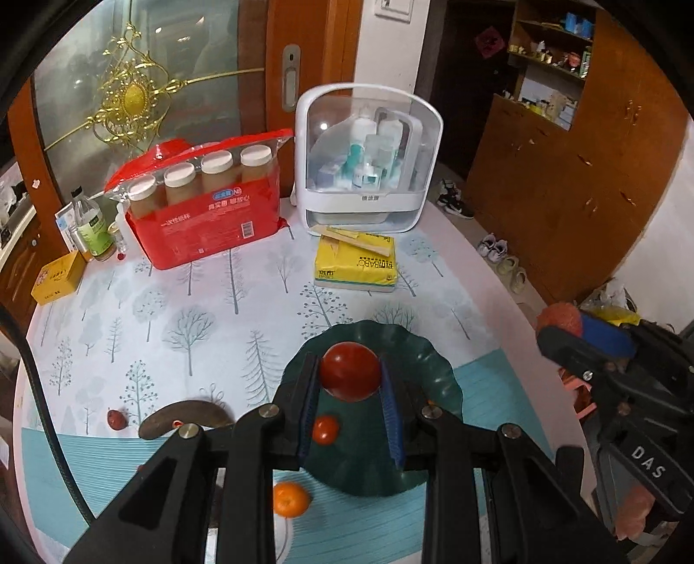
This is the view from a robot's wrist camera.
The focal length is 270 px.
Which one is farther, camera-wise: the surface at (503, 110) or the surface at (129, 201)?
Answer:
The surface at (503, 110) lies farther out.
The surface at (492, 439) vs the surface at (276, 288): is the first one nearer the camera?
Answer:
Yes
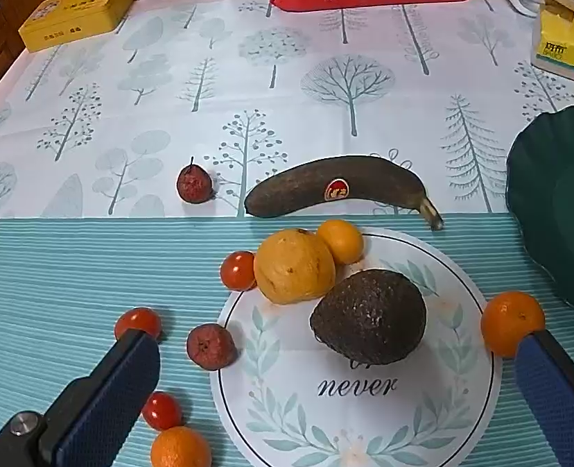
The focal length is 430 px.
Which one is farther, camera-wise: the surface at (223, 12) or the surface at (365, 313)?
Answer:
The surface at (223, 12) lies farther out.
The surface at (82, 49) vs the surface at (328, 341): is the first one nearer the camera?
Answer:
No
